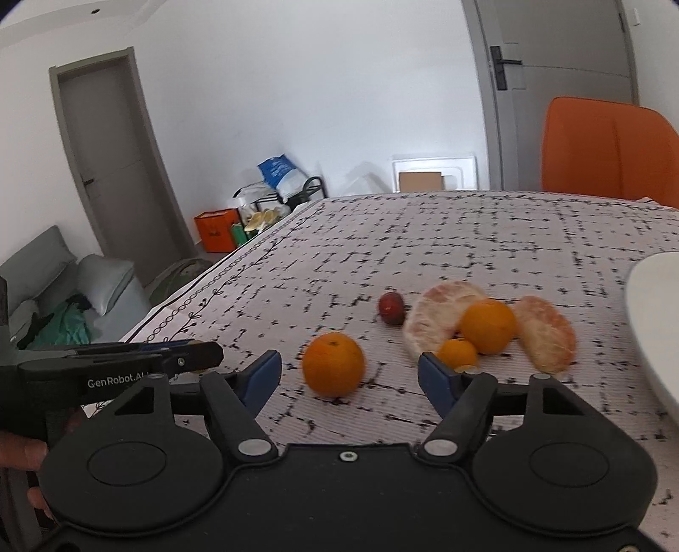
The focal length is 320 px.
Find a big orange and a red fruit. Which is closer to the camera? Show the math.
Big orange: at (333, 363), depth ~ 18.4 cm
Red fruit: at (391, 307), depth ~ 23.6 cm
Depths: 18.4 < 23.6
Answer: big orange
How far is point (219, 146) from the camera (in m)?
2.11
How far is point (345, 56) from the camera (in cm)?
144.3
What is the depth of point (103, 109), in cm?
166.9
